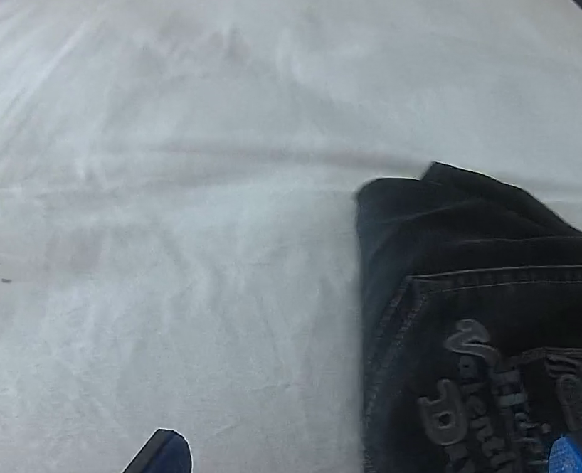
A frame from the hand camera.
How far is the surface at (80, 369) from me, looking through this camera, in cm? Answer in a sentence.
The surface at (80, 369) appears at a camera distance of 17.0 cm.
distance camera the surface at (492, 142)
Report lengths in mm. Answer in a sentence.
The camera sees the surface at (492, 142) at a depth of 304 mm.
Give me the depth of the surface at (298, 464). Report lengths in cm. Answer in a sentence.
From the lens, the surface at (298, 464) is about 15.2 cm away.
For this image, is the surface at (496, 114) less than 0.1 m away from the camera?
No.
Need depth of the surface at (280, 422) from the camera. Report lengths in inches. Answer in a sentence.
The z-distance from the camera to the surface at (280, 422) is 6.4 in.
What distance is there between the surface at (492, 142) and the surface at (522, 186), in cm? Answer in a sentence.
The surface at (492, 142) and the surface at (522, 186) are 4.8 cm apart.
